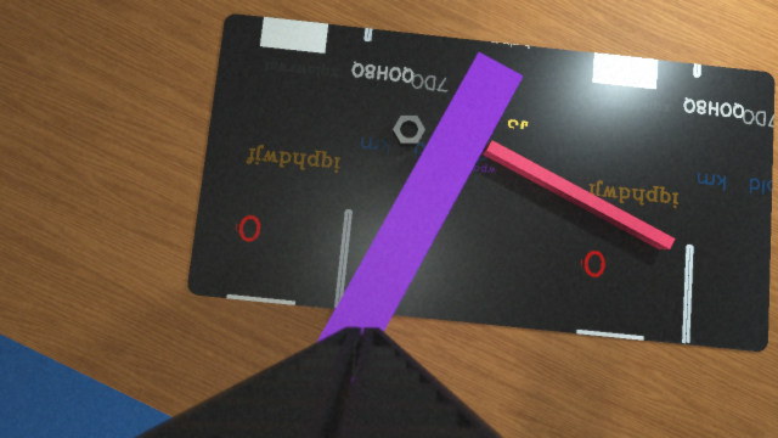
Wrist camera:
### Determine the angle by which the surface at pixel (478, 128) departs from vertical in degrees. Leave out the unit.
90

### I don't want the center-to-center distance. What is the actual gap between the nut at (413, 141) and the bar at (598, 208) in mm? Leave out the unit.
59

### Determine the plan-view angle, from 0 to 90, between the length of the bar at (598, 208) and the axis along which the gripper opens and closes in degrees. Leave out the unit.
27

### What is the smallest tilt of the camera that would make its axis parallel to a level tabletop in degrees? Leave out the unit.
85

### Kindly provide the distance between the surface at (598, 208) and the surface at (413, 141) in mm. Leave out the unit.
177

